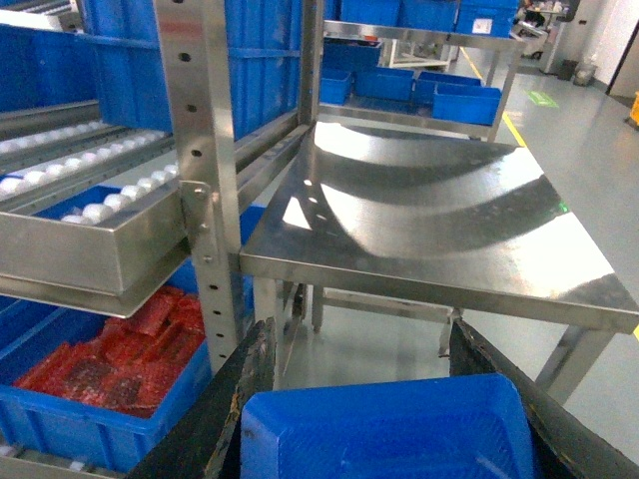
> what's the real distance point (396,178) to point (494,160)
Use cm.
About 28.8 cm.
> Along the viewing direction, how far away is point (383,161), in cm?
About 90.3 cm.
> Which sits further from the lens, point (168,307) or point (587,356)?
Point (168,307).
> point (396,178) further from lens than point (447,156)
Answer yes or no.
No.
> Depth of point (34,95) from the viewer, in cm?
About 85.4 cm.
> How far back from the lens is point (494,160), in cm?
About 94.9 cm.
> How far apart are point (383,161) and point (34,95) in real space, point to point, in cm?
About 76.0 cm.
